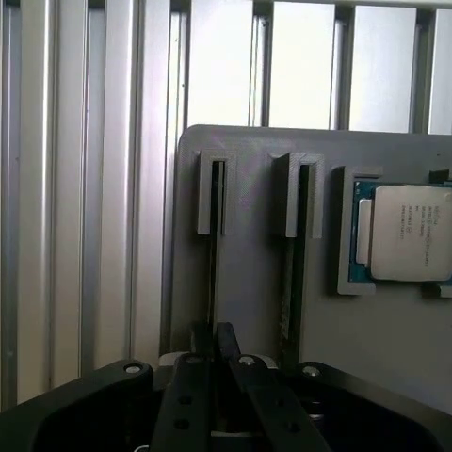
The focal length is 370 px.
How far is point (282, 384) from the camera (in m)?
0.097
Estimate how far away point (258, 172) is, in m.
0.173
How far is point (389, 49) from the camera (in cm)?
17.9
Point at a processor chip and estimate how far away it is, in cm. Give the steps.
Pixel: (413, 228)
Endpoints: (410, 281), (416, 186)
Span in the image = √((416 - 410)² + (281 - 186)²) = 95 px
Real span ≈ 4.2 cm
Distance from the camera = focal length · real span / span in the image = 370 · 4.2 / 95 = 16.4 cm
